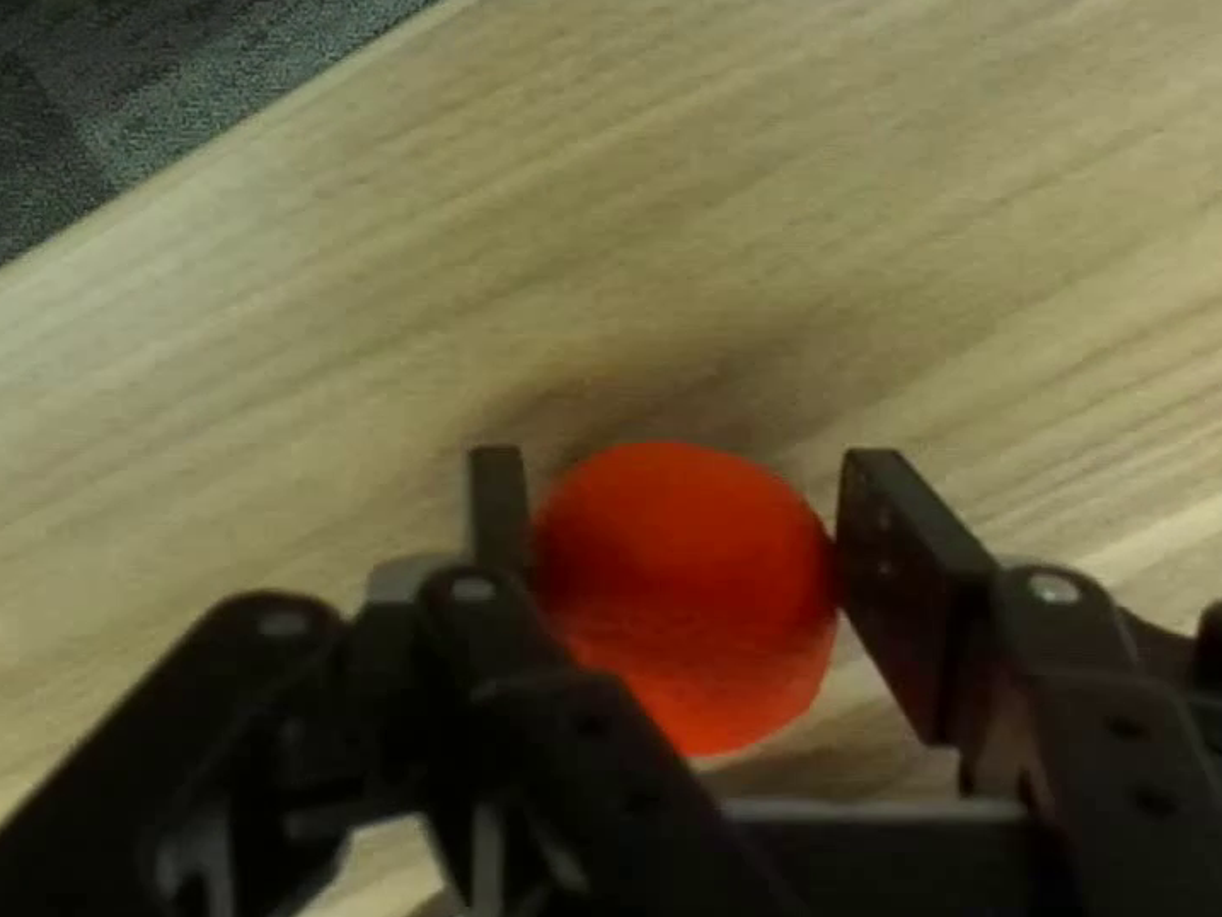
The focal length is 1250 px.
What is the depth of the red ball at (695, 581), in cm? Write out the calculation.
Physical size ≈ 4.4 cm
Edges: (571, 467), (816, 692)
Size in the image = √((816 - 571)² + (692 - 467)²) = 333 px
Distance = focal length × physical size / size in the image = 1250 × 4.4 / 333 = 16.5 cm
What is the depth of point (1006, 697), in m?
0.107
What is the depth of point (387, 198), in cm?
18.1
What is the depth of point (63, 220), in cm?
128.6
